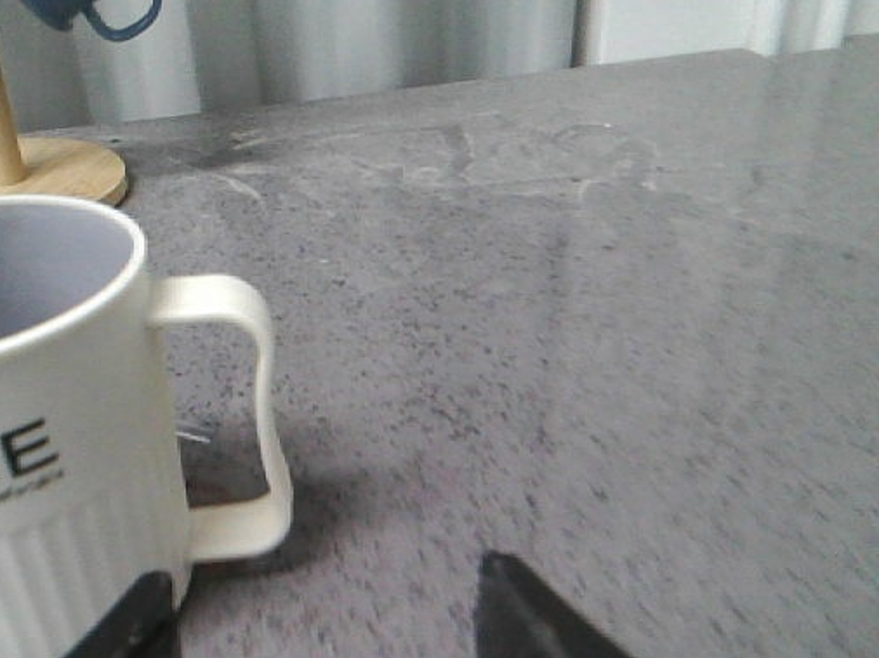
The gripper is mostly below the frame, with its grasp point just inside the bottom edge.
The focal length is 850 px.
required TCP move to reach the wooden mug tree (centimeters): left: 15.9; up: 2.9; forward: 34.8
